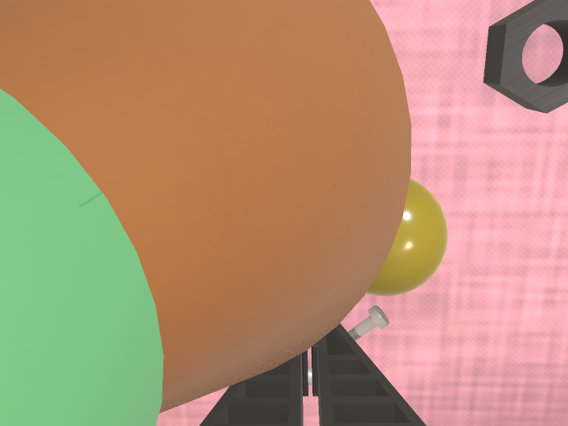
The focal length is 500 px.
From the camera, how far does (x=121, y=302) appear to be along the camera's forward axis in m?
0.019

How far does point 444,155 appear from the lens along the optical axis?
18.5cm

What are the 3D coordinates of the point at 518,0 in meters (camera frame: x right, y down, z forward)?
(0.079, -0.072, 0.168)

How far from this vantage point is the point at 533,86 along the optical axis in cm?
16.0

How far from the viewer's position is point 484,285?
199 mm

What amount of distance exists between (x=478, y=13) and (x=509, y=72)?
2.6cm

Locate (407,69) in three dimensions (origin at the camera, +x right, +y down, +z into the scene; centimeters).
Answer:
(4.4, -5.1, 17.7)

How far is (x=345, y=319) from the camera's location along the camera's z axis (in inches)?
8.17

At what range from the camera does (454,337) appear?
8.15 inches

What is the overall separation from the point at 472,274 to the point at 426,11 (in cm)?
10.1

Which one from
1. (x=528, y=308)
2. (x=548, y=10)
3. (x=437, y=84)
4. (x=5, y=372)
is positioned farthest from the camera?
(x=528, y=308)

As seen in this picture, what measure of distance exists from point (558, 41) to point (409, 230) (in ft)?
0.288

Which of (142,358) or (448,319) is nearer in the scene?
(142,358)

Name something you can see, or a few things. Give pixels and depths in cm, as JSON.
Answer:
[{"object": "nut", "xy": [509, 56], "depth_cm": 15.8}, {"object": "bolt", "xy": [370, 323], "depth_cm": 20.0}, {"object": "bottle", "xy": [203, 185], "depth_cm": 3.1}]

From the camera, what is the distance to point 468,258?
0.196 meters

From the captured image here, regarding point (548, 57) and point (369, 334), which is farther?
point (369, 334)

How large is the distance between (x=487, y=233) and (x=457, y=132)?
4.2cm

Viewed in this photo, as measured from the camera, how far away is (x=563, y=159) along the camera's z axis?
7.20 inches
